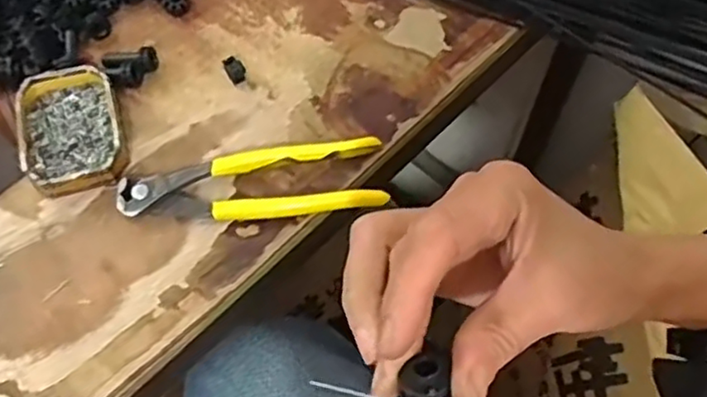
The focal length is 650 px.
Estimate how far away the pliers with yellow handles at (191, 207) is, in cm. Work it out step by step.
Endpoints: (118, 183), (377, 150)
True size ≈ 16.5 cm
Size in the image = √((377 - 118)² + (183 - 150)²) = 261 px
Depth = focal length · true size / size in the image = 650 · 16.5 / 261 = 41.1 cm
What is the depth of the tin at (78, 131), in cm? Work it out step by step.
Endpoints: (51, 70), (78, 192)
True size ≈ 8.1 cm
Size in the image = √((78 - 51)² + (192 - 70)²) = 125 px
Depth = focal length · true size / size in the image = 650 · 8.1 / 125 = 42.1 cm
